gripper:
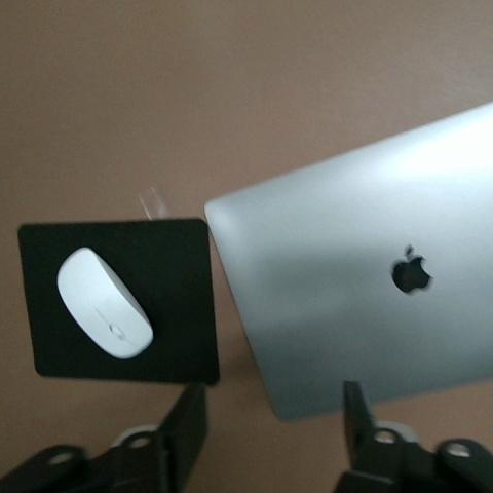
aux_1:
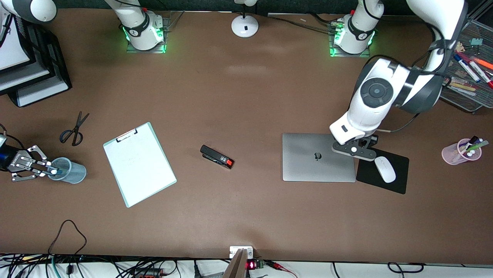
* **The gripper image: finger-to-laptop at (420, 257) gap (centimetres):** 20.0
